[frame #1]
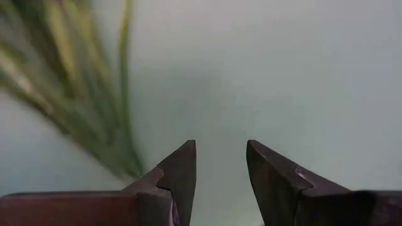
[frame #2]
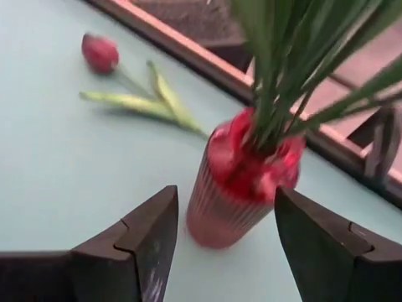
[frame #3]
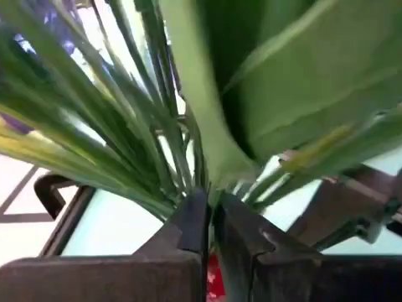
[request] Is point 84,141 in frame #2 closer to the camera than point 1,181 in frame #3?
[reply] Yes.
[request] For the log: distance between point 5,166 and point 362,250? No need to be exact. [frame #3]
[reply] 259 centimeters.
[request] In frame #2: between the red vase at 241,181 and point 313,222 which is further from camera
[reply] The red vase at 241,181.
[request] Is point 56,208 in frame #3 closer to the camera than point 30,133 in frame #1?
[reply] No.
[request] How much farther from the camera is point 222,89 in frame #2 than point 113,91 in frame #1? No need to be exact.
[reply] 17 centimeters.
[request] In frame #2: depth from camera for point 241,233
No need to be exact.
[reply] 17 centimeters.
